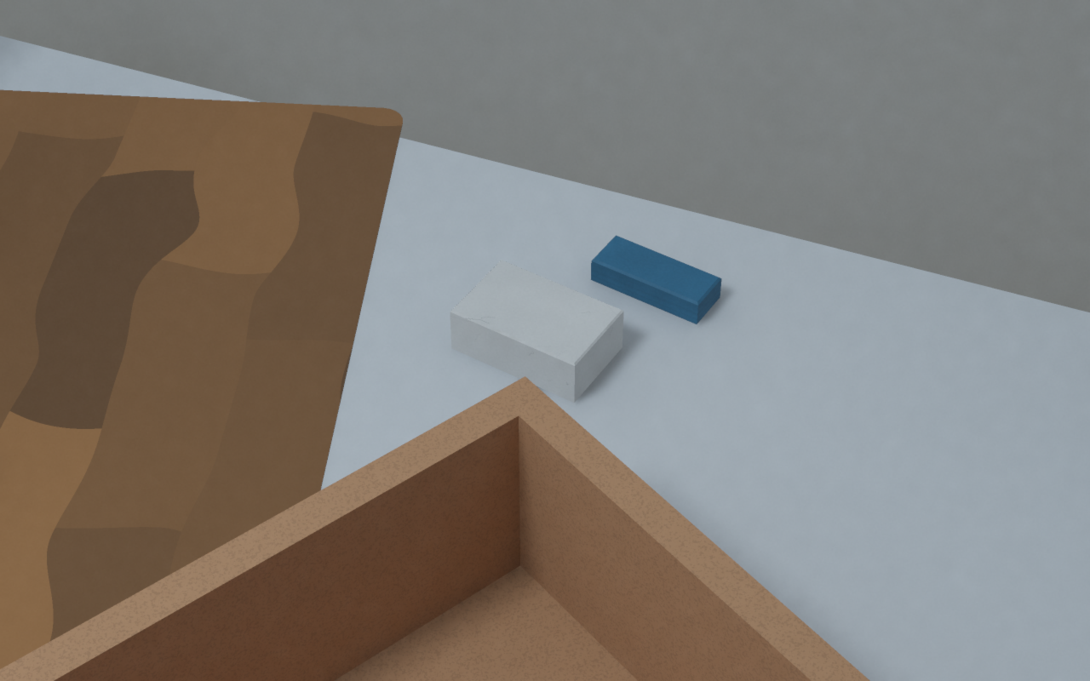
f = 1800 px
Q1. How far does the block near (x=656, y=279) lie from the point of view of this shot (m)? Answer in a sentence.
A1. Measured from the camera, the block near (x=656, y=279) is 0.696 m away.

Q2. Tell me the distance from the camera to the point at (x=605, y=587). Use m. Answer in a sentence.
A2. In camera coordinates, the point at (x=605, y=587) has a depth of 0.558 m.

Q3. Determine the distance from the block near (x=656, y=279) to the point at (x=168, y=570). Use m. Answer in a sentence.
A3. Taking depth into account, the block near (x=656, y=279) and the point at (x=168, y=570) are 0.218 m apart.

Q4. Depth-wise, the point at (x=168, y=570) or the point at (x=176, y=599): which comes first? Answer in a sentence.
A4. Between the point at (x=168, y=570) and the point at (x=176, y=599), the one more in the foreground is the point at (x=176, y=599).

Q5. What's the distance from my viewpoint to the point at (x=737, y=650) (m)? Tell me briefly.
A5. The point at (x=737, y=650) is at a depth of 0.508 m.

